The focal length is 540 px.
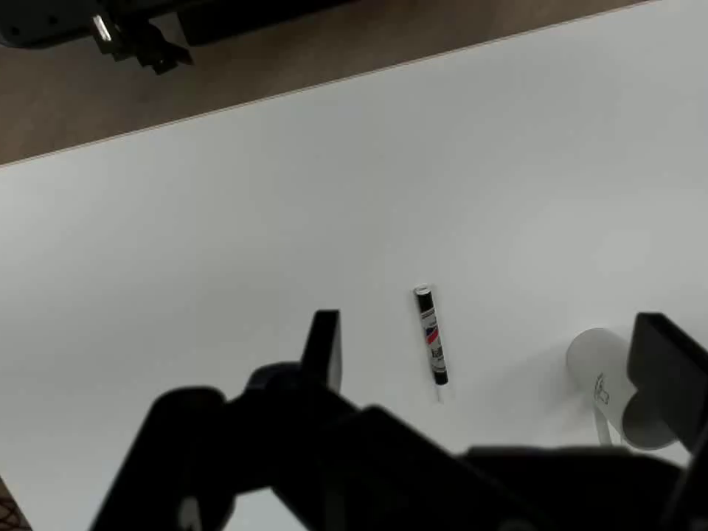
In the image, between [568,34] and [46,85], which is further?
[46,85]

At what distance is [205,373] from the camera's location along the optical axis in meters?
0.59

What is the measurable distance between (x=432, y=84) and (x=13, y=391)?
51.9cm

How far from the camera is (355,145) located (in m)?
0.53

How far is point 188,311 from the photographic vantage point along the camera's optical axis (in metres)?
0.56

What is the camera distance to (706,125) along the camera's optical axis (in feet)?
1.83

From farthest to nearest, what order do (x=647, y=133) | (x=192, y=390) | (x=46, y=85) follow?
(x=46, y=85) > (x=647, y=133) > (x=192, y=390)

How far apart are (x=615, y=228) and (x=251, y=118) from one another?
1.327ft

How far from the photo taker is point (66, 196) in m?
0.52

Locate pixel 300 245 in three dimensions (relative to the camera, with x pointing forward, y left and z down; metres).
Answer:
(0.554, 0.054, -0.020)

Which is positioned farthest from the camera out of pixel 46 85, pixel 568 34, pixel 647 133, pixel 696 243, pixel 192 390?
pixel 46 85

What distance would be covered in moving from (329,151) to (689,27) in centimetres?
38.3

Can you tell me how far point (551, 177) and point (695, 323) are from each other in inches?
10.81

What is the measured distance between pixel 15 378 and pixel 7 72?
101.6 centimetres

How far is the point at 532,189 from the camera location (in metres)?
0.56

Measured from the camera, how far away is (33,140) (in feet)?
4.38

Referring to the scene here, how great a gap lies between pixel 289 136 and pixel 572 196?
0.30 m

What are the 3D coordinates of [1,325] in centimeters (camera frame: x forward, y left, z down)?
(54.8, 34.1, 5.8)

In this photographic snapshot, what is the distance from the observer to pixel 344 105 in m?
0.52

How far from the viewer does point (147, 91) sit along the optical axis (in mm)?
1319

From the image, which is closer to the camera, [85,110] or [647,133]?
[647,133]

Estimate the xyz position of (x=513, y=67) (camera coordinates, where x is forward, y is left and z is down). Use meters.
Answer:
(0.522, -0.156, -0.194)

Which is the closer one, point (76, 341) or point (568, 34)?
point (568, 34)
